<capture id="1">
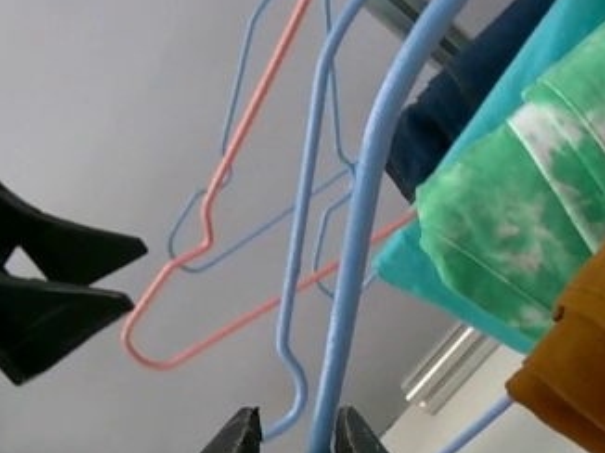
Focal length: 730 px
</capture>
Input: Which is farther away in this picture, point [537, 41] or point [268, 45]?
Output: point [268, 45]
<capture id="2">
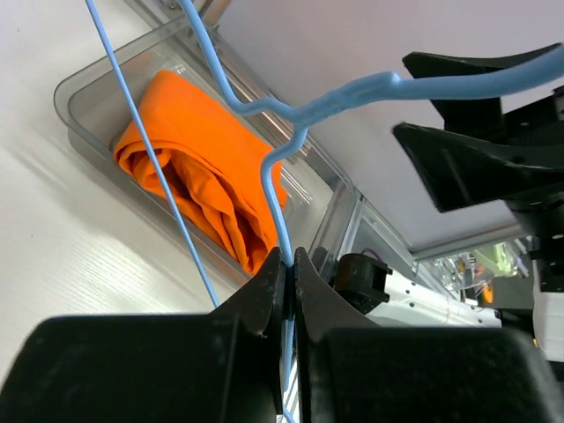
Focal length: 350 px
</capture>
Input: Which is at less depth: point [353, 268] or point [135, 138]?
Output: point [135, 138]
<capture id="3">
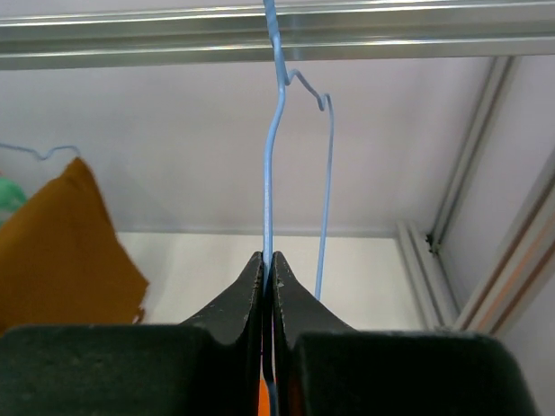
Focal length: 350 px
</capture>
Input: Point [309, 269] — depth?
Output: 708 millimeters
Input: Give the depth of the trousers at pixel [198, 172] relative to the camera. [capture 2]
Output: 380 millimeters
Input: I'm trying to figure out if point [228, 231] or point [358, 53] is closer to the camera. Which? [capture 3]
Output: point [358, 53]
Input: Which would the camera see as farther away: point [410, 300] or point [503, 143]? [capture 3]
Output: point [410, 300]
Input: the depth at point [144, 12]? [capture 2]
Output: 579 millimeters
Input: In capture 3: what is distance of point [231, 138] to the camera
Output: 662 millimeters
